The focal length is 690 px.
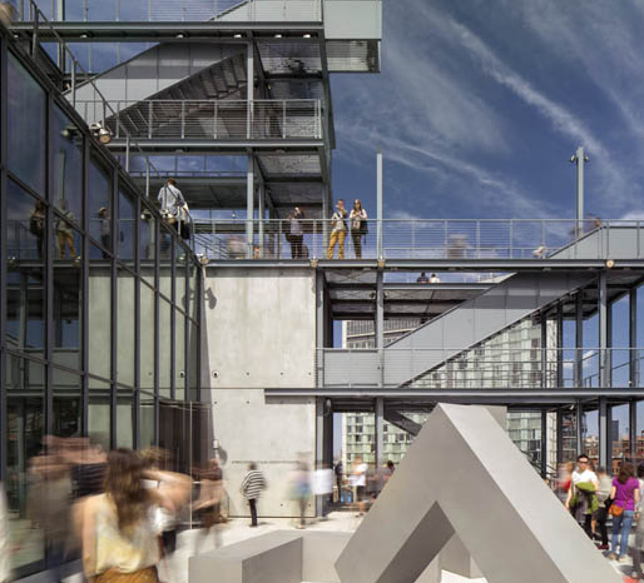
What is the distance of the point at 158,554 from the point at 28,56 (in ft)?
26.2

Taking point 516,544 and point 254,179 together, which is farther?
point 254,179

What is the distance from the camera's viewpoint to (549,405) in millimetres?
23900

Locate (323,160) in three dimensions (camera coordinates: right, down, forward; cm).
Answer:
(7, -452, 2360)

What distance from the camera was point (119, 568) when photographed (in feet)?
13.5

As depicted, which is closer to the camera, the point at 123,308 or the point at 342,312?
the point at 123,308

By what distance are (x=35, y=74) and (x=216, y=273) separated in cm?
1081

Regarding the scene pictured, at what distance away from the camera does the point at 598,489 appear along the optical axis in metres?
13.7

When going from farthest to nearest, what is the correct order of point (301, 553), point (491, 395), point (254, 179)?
1. point (254, 179)
2. point (491, 395)
3. point (301, 553)

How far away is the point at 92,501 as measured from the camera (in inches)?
172

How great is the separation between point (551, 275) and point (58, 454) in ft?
51.3

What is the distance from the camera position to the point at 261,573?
26.8ft

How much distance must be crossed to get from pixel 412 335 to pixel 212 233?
7568 mm

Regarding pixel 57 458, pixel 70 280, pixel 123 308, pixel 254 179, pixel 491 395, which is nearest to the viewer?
pixel 57 458

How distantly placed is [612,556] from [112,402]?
946cm

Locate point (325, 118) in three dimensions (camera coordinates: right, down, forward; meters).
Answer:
(0.12, -6.17, 24.31)

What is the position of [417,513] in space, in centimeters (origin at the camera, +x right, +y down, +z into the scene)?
(97, 223, 690)

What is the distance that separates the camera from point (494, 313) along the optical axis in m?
20.3

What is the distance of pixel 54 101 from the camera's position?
1083cm

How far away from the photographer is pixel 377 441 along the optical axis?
19.4 m

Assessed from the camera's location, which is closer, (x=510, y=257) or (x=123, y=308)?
(x=123, y=308)

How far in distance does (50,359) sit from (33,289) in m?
1.13

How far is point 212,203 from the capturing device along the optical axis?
2772 centimetres
